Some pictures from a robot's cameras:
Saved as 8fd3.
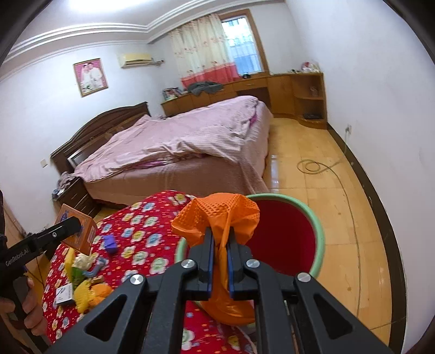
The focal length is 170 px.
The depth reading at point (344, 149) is 129.6 cm.
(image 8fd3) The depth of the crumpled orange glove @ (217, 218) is 10.7 cm.
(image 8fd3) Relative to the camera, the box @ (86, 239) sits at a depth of 14.3 cm.
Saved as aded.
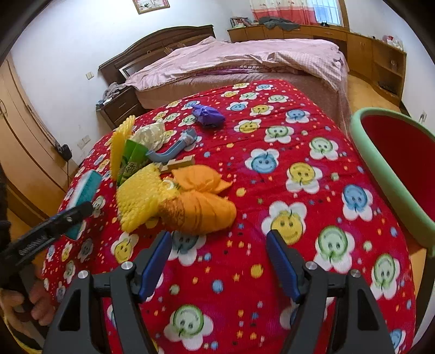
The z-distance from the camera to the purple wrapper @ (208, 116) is 21.8 cm.
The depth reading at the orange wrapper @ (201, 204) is 12.7 cm.
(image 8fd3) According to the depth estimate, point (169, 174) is 96.8 cm from the camera.
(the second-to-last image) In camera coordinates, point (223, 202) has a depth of 11.6 cm.
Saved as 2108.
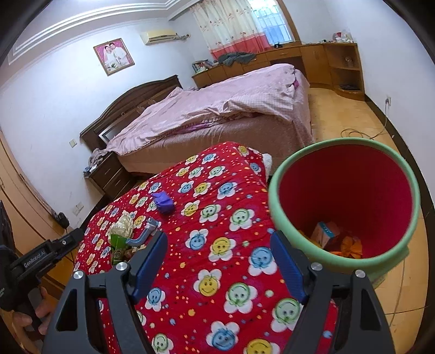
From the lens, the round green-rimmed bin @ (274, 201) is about 20.8 cm away.
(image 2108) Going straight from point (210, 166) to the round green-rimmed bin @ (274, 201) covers 20.6 cm.
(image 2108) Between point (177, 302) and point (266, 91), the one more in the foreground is point (177, 302).
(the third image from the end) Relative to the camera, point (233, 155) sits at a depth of 80.3 cm.
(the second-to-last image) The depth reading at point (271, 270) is 10.6 cm.
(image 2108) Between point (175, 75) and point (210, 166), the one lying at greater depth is point (175, 75).
